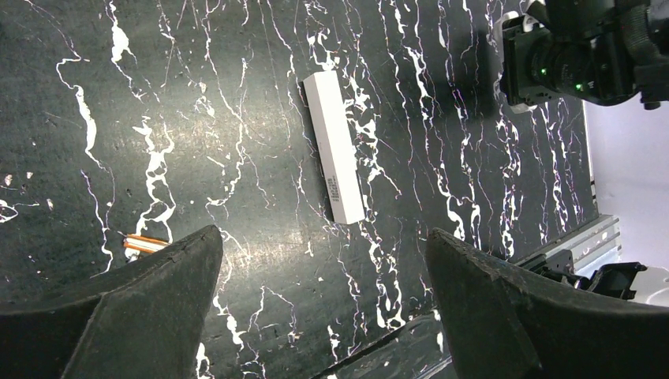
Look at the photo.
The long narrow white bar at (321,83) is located 214 mm from the end effector's fingertips.
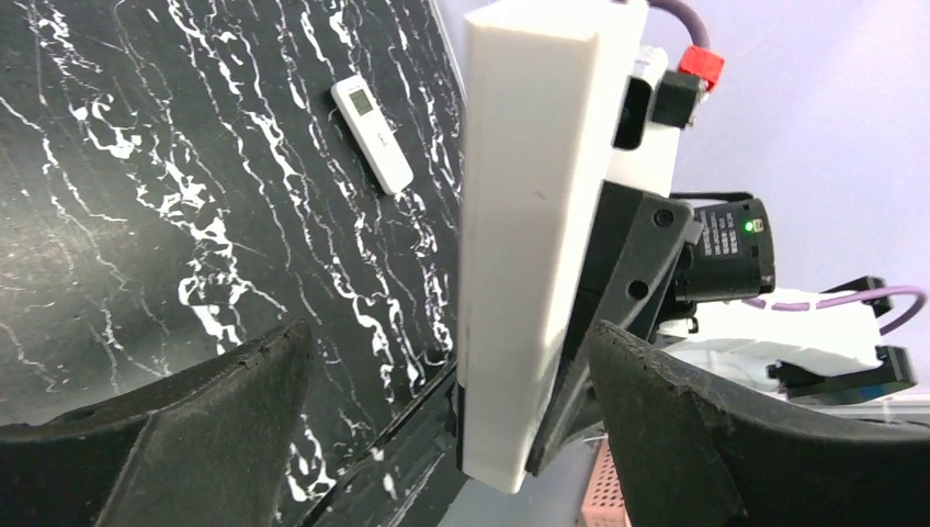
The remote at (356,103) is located 424 mm from the end effector's fingertips.
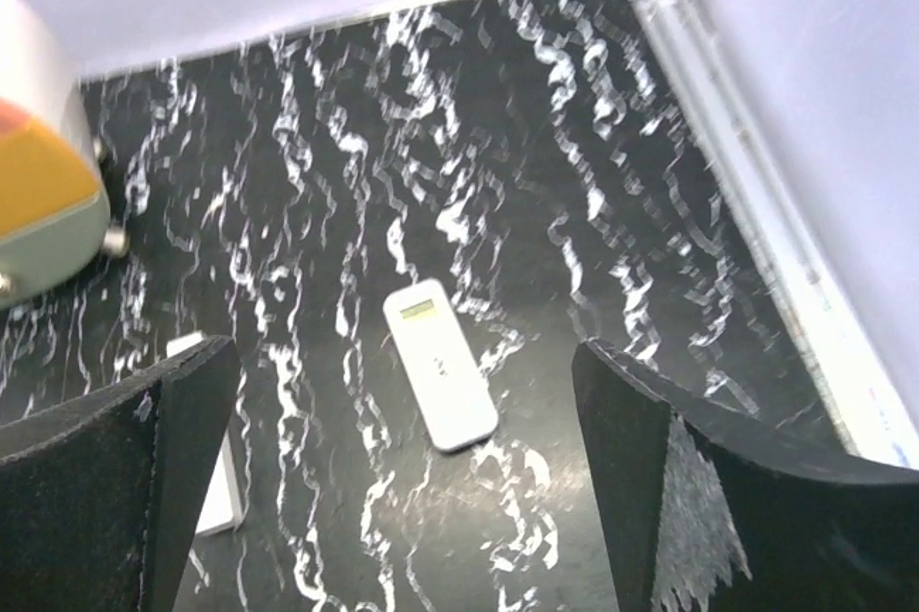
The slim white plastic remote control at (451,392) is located 314 mm from the end effector's fingertips.
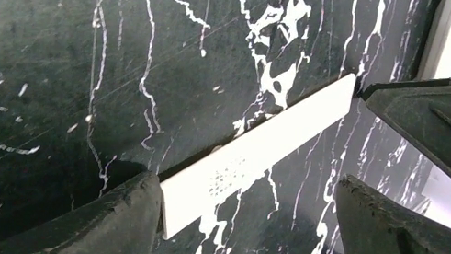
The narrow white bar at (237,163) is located 33 mm from the end effector's fingertips.
